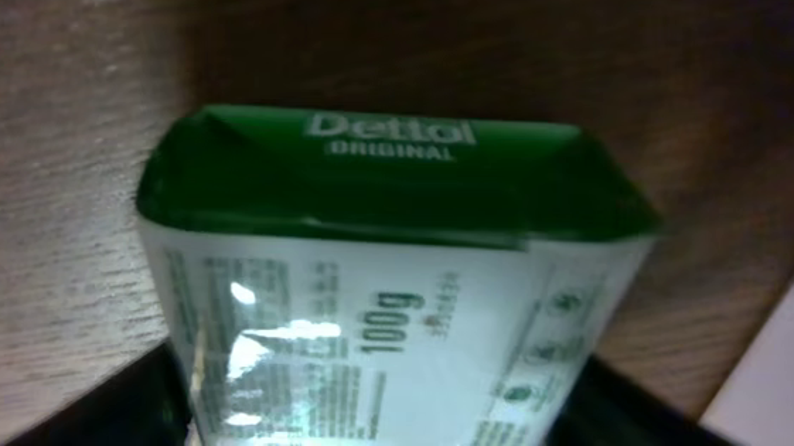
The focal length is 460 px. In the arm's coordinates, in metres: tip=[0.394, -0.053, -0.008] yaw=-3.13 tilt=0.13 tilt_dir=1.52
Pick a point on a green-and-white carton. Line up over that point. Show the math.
Green-and-white carton: pixel (397, 255)
Spot straight below the gripper: (364, 345)
Offset right in the picture ~ 0.005 m
Offset up in the picture ~ 0.048 m
Picture right, in the arm's axes = (cos(yaw), sin(yaw)) = (cos(-3.13), sin(-3.13)) = (-1.000, -0.012)
Picture up, in the arm's axes = (-sin(yaw), cos(yaw)) = (0.012, -1.000)
Move = offset right * picture right + offset up * picture up = 0.005 * (-1.000, -0.012) + 0.048 * (0.012, -1.000) = (-0.004, -0.048) m
Goal = tip + move = (0.394, -0.053) + (-0.004, -0.048) = (0.390, -0.101) m
Length of the move = sqrt((-0.004)**2 + (-0.048)**2) = 0.048 m
Lined up already (within 0.02 m)? 0.048 >= 0.02, so no
